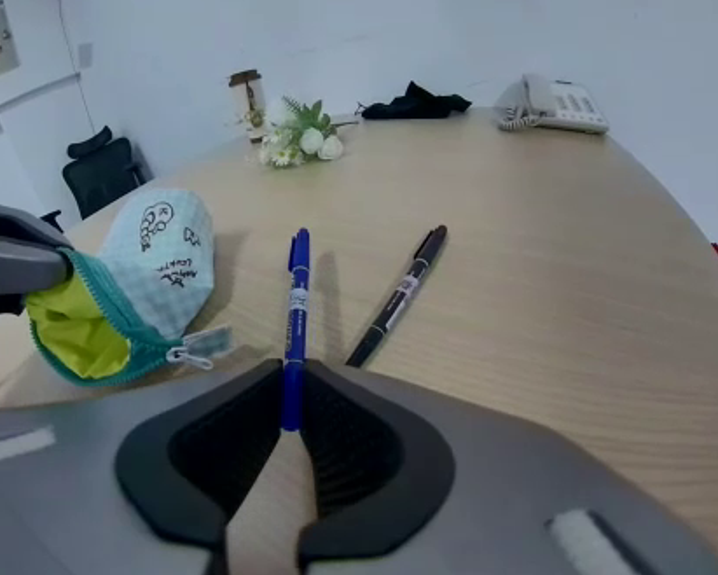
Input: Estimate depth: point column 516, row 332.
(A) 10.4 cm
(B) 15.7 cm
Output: B
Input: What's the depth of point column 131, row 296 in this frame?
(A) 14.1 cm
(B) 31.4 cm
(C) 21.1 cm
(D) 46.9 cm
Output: A
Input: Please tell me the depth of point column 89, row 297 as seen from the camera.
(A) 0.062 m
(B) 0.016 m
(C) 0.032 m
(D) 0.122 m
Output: D
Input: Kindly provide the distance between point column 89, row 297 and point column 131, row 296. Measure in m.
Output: 0.030 m
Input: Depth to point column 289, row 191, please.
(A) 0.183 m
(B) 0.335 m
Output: B
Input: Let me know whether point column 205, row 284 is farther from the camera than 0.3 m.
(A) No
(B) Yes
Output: A
